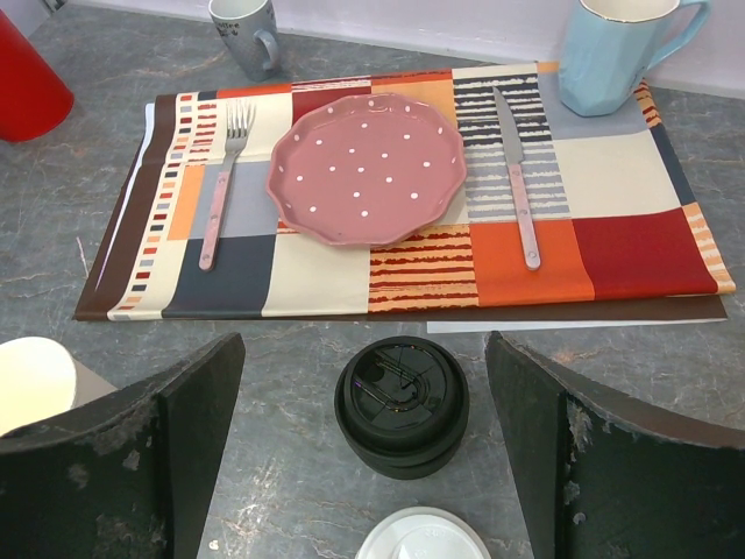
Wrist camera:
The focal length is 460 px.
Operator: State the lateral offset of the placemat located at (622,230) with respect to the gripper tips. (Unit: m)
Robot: It comes to 0.224 meters to the right.
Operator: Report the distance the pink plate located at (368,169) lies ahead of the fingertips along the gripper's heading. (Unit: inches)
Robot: It's 11.9 inches.
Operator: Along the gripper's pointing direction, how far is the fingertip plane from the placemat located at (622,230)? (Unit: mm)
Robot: 208 millimeters in the pointing direction.
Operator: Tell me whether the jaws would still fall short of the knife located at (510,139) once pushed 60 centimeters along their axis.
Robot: no
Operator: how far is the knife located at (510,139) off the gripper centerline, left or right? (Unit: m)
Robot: Roughly 0.147 meters to the right.
